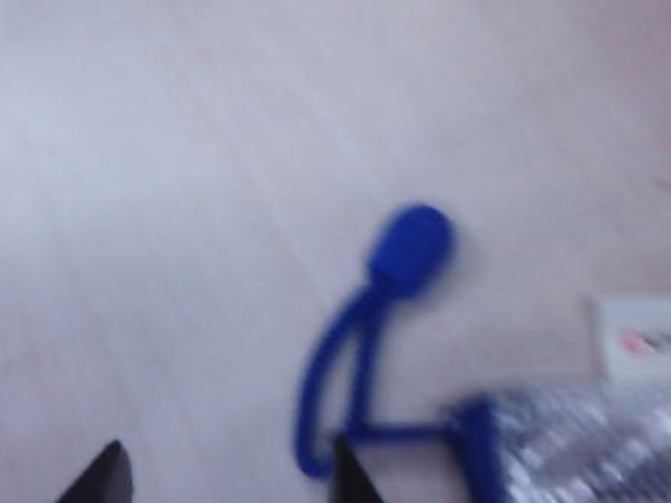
Is the white label @ (655, 336) beyond where the jaws end up after a 5 centimetres advance along their pointing direction? (Y/N)
N.

If the gripper were to line up with the white label @ (655, 336), would it shift left or right?
Right.

